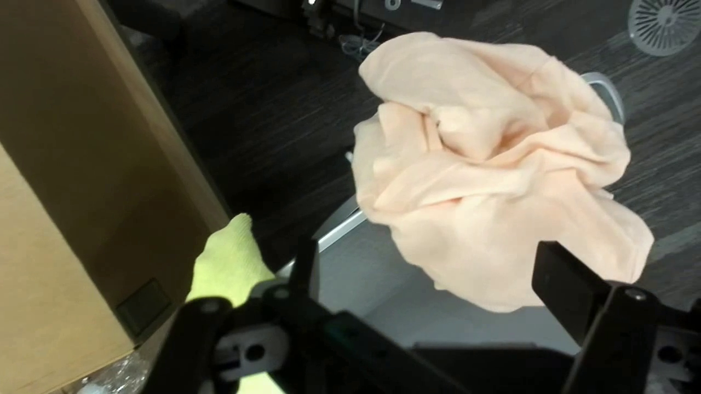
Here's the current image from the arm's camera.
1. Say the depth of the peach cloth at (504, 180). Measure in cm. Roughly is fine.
21 cm
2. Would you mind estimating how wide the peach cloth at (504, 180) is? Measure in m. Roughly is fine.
0.16 m
